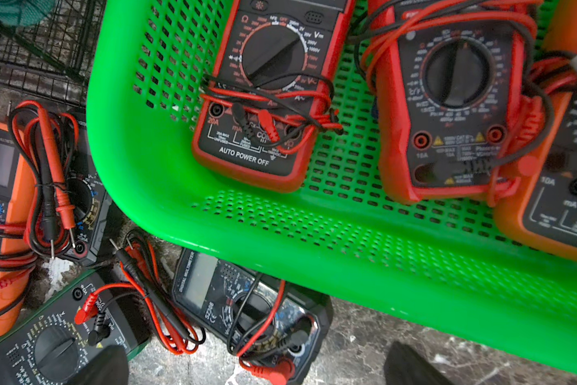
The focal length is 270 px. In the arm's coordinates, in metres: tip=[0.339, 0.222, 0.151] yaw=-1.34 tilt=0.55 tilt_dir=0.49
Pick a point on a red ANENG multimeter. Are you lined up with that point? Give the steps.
Red ANENG multimeter: at (274, 65)
Spot straight below the gripper: (276, 298)
Gap right in the picture: about -0.002 m
Gap up in the picture: about 0.147 m
Picture right, in the arm's axes = (cos(yaw), sin(yaw)) = (cos(-1.34), sin(-1.34)) = (0.229, -0.973)
Picture up, in the arm's axes = (-sin(yaw), cos(yaw)) = (0.973, 0.229)
Move = gap right * picture right + gap up * picture up = -0.002 * (0.229, -0.973) + 0.147 * (0.973, 0.229) = (0.143, 0.036) m
New position = tip + move = (0.339, 0.222) + (0.143, 0.036) = (0.482, 0.258) m
Distance to move = sqrt(0.143^2 + 0.036^2) = 0.147 m
Lined up (within 0.02 m)? 0.147 >= 0.02, so no
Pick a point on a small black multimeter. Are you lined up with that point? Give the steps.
Small black multimeter: at (248, 315)
Spot straight below the gripper: (276, 298)
Gap right in the picture: about -0.020 m
Gap up in the picture: about -0.017 m
Picture right, in the arm's axes = (cos(yaw), sin(yaw)) = (cos(-1.34), sin(-1.34)) = (0.229, -0.973)
Picture up, in the arm's axes = (-sin(yaw), cos(yaw)) = (0.973, 0.229)
Move = gap right * picture right + gap up * picture up = -0.020 * (0.229, -0.973) + (-0.017) * (0.973, 0.229) = (-0.021, 0.016) m
New position = tip + move = (0.339, 0.222) + (-0.021, 0.016) = (0.318, 0.238) m
Distance to move = sqrt((-0.021)^2 + 0.016^2) = 0.026 m
Lined up (within 0.02 m)? 0.026 >= 0.02, so no
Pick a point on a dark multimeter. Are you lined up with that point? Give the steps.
Dark multimeter: at (89, 205)
Spot straight below the gripper: (276, 298)
Gap right in the picture: about -0.156 m
Gap up in the picture: about 0.057 m
Picture right, in the arm's axes = (cos(yaw), sin(yaw)) = (cos(-1.34), sin(-1.34)) = (0.229, -0.973)
Picture up, in the arm's axes = (-sin(yaw), cos(yaw)) = (0.973, 0.229)
Move = gap right * picture right + gap up * picture up = -0.156 * (0.229, -0.973) + 0.057 * (0.973, 0.229) = (0.020, 0.165) m
New position = tip + move = (0.339, 0.222) + (0.020, 0.165) = (0.359, 0.387) m
Distance to move = sqrt(0.020^2 + 0.165^2) = 0.166 m
Lined up (within 0.02 m)? 0.166 >= 0.02, so no
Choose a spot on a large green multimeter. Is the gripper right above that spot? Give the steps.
Large green multimeter: at (48, 353)
Spot straight below the gripper: (276, 298)
Gap right in the picture: about -0.195 m
Gap up in the picture: about -0.060 m
Picture right, in the arm's axes = (cos(yaw), sin(yaw)) = (cos(-1.34), sin(-1.34)) = (0.229, -0.973)
Picture up, in the arm's axes = (-sin(yaw), cos(yaw)) = (0.973, 0.229)
Move = gap right * picture right + gap up * picture up = -0.195 * (0.229, -0.973) + (-0.060) * (0.973, 0.229) = (-0.103, 0.176) m
New position = tip + move = (0.339, 0.222) + (-0.103, 0.176) = (0.236, 0.398) m
Distance to move = sqrt((-0.103)^2 + 0.176^2) = 0.204 m
Lined up (within 0.02 m)? 0.204 >= 0.02, so no
